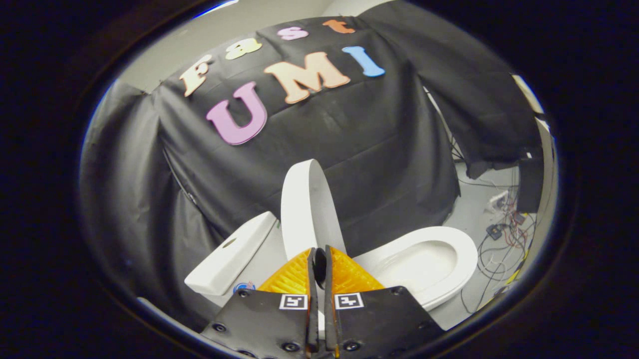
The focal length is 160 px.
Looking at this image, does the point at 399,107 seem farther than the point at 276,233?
Yes

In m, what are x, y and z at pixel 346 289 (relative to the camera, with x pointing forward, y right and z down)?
(0.081, 0.014, 0.073)

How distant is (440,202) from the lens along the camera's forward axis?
0.849 m

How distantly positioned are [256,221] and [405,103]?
0.968 metres

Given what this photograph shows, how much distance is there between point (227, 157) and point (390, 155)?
0.797m

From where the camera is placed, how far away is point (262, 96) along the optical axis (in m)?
0.611

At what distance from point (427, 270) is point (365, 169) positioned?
57.5 centimetres

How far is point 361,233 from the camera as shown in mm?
851

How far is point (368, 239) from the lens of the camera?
0.868 meters

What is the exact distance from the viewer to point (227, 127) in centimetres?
63.6

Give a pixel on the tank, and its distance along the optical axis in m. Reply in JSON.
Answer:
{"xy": [229, 257], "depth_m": 0.262}

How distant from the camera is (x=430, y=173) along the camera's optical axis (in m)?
0.801

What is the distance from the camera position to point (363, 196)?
79.4 centimetres

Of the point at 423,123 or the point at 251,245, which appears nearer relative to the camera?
the point at 251,245

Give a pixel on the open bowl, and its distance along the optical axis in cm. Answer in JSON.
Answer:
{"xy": [430, 261], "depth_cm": 31.7}

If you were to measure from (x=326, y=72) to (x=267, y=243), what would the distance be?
2.795 feet

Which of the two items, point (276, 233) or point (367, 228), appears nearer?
point (276, 233)

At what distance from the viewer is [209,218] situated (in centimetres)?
57.2

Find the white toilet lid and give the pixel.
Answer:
(307, 210)

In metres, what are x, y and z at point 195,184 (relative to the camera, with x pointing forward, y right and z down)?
(0.603, -0.600, -0.010)
